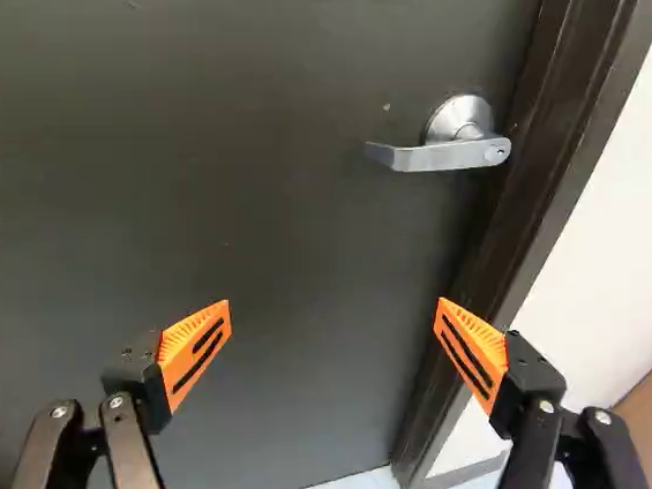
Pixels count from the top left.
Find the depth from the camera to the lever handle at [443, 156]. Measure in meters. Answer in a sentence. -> The lever handle at [443, 156] sits 0.265 meters from the camera.
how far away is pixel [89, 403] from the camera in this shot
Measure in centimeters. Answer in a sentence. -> The range from the camera to pixel [89, 403] is 43.6 centimeters.
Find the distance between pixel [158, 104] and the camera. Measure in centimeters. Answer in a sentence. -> Pixel [158, 104] appears at a camera distance of 25.3 centimeters.
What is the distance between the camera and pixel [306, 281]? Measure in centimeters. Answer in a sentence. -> The z-distance from the camera to pixel [306, 281] is 40.4 centimeters.
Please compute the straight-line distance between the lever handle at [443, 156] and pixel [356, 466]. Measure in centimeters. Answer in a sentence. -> The lever handle at [443, 156] and pixel [356, 466] are 94.9 centimeters apart.
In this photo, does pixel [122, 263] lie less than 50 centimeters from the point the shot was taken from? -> Yes.
